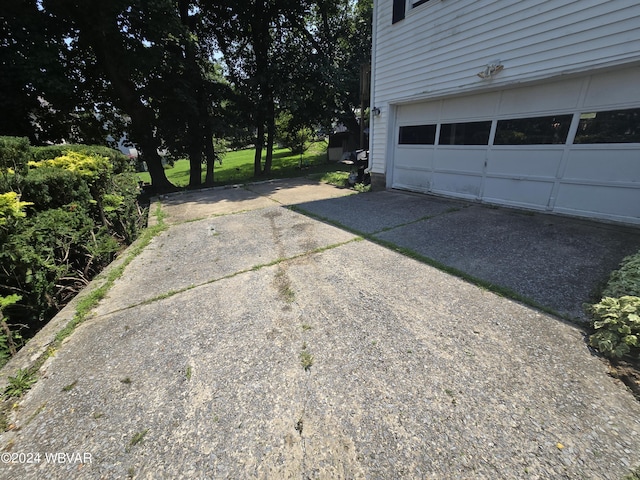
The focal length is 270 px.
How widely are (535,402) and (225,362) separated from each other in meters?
2.23

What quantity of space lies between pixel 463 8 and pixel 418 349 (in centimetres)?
640

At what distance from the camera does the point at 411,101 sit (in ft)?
21.8

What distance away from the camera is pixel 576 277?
3.14m

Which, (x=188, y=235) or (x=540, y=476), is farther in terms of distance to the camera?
(x=188, y=235)

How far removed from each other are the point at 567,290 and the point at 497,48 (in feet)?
14.6

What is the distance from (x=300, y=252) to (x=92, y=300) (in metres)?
2.60

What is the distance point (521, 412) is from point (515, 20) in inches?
232

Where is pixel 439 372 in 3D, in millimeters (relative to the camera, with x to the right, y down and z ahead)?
(898, 995, 2031)

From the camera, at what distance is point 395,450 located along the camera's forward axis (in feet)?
5.11

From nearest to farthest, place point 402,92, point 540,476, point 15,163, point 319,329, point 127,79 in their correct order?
point 540,476 < point 319,329 < point 15,163 < point 402,92 < point 127,79

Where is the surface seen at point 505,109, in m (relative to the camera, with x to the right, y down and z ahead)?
(3.54, -2.49, 5.16)

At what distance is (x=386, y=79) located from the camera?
7000 millimetres

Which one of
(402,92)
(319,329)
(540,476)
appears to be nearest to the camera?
(540,476)

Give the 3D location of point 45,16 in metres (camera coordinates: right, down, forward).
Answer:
(-7.41, -6.04, 7.30)

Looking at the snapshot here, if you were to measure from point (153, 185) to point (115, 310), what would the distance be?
9.05 meters

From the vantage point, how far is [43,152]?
4.60m

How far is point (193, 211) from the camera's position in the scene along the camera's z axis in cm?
707

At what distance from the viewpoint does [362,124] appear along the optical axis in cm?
1060

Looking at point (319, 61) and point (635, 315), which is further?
point (319, 61)

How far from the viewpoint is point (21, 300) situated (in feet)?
8.52

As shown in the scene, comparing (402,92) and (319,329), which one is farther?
(402,92)

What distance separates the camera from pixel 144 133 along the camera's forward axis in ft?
31.9
